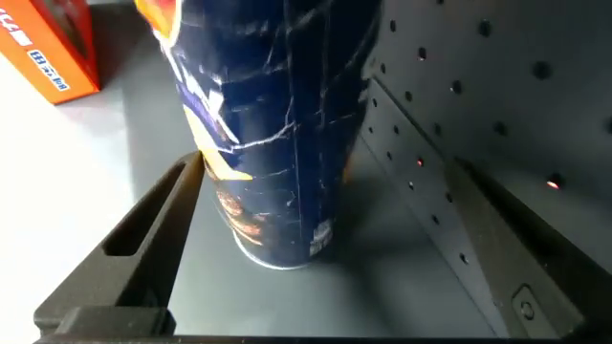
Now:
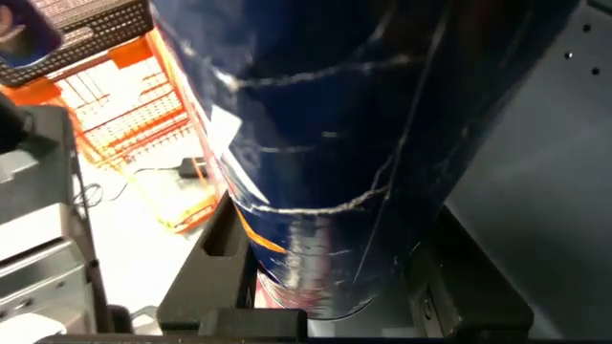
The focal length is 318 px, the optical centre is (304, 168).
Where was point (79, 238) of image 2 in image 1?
out of view
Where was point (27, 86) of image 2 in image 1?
out of view
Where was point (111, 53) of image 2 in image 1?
out of view
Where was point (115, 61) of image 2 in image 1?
out of view
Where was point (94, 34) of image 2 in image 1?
out of view
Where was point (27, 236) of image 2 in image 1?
out of view
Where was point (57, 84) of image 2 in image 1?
out of view
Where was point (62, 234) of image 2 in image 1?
out of view
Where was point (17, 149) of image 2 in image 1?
out of view
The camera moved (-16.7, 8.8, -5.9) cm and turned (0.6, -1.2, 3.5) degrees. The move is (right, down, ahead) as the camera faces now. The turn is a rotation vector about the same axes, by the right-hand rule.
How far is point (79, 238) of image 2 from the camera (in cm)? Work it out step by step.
Same point in image 1: out of view, so can't triangulate
Depth ≈ 36.9 cm
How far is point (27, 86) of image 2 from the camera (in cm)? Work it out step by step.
Same point in image 1: out of view, so can't triangulate
Depth ≈ 58.1 cm
